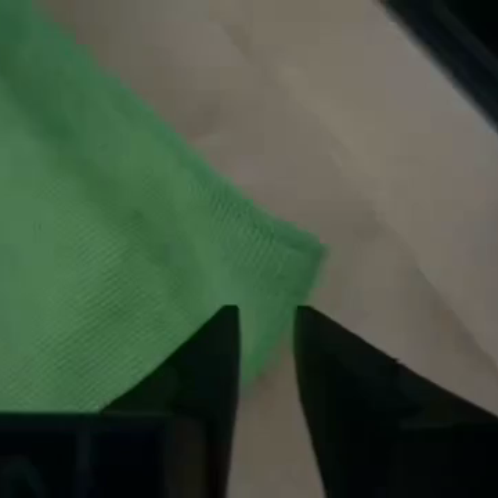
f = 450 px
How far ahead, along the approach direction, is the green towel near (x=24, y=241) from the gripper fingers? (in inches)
roughly 1.5 in

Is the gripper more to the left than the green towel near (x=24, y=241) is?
no

